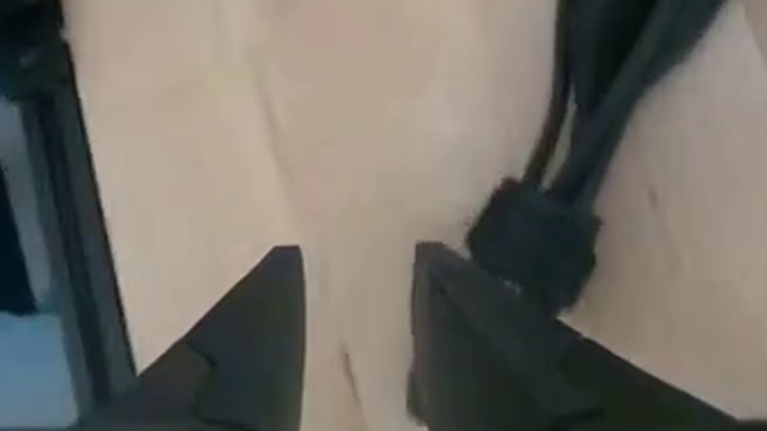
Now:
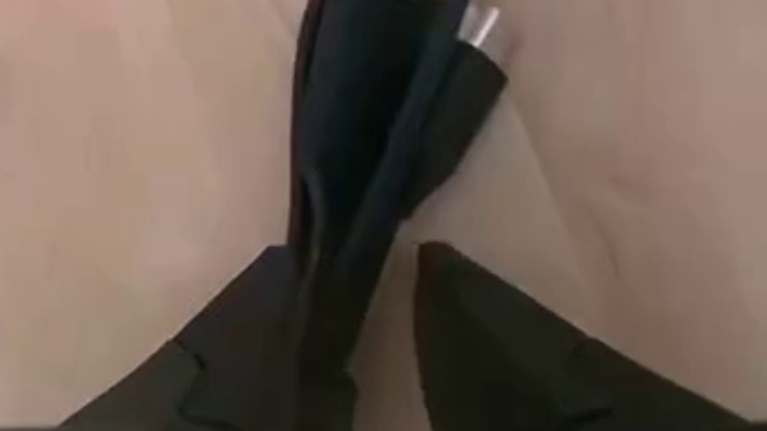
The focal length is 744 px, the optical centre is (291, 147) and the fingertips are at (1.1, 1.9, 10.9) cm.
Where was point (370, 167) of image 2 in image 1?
[626, 50]
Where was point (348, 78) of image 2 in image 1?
out of view
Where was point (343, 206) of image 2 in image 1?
[603, 76]
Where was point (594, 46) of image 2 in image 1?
out of view
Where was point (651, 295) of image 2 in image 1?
out of view
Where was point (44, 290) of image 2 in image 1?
[330, 151]
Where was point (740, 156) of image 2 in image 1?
out of view
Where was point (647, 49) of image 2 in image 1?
out of view
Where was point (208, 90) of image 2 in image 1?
out of view
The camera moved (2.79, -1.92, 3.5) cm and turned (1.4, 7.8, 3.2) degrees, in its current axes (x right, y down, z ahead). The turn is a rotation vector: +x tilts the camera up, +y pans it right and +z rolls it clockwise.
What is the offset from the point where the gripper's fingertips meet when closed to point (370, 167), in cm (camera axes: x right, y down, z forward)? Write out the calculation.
In image 1: (626, 50)
Lens distortion: small
With the camera's turn undone = (626, 50) rotated by (-1.4, -7.8, -3.2) degrees = (505, 58)
Parallax in x = 505 - 370 = 135 px
Pixels from centre = 505 - 291 = 214 px
Depth = (focal length * move right - pixels from centre * move ahead) / parallax = (744 * 2.79 - 214 * 3.5) / 135 = (2075.76 - 749) / 135 = 1326.76 / 135 = 9.8 cm
Right of the camera = (x - centre x) * depth / focal length = (370 - 291) * 9.8 / 744 = 1.0 cm
Down from the camera = (y - centre y) * depth / focal length = (167 - 147) * 9.8 / 744 = 0.3 cm
Offset = (right, down, depth) - fingertips = (1.0, 0.3, 9.8) - (1.1, 1.9, 10.9) = (-0.1, -1.6, -1.1) cm
Would the fingertips close on that exact spot? no
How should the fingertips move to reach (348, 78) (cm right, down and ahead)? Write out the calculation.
In image 1: out of view, so can't triangulate
Depth ≈ 10.3 cm
Right of the camera = (x - centre x) * depth / focal length = (348 - 291) * 10.3 / 744 = 0.8 cm
Down from the camera = (y - centre y) * depth / focal length = (78 - 147) * 10.3 / 744 = -1.0 cm
Offset = (right, down, depth) - fingertips = (0.8, -1.0, 10.3) - (1.1, 1.9, 10.9) = (-0.3, -2.9, -0.6) cm
Would the fingertips close on that exact spot? no
